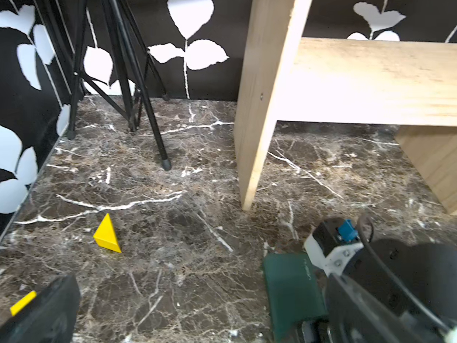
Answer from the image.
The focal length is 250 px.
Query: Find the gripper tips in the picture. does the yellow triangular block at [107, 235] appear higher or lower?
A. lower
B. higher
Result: B. higher
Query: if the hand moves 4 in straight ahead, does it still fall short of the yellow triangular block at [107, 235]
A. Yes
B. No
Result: A. Yes
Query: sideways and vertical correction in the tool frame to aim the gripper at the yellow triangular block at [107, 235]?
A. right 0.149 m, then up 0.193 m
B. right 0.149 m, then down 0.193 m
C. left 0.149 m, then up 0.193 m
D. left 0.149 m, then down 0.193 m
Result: D. left 0.149 m, then down 0.193 m
